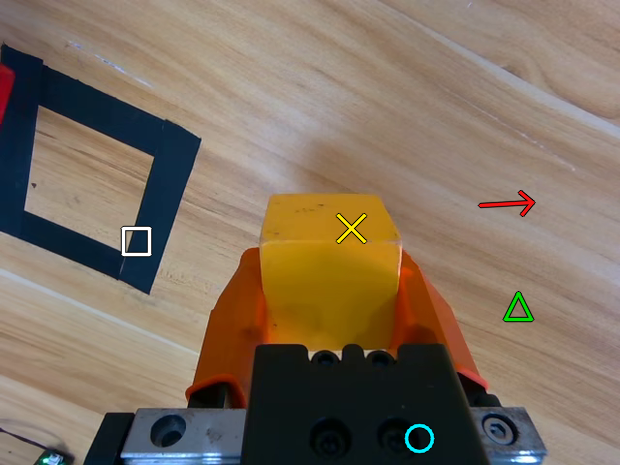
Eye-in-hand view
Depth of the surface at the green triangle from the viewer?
about 20.9 cm
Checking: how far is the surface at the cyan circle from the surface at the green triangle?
about 17.6 cm
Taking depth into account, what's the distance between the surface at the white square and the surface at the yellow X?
about 14.8 cm
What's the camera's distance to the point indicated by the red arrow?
about 18.6 cm
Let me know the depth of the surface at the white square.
about 21.6 cm
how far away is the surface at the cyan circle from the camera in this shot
about 6.3 cm
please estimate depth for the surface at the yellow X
about 11.9 cm
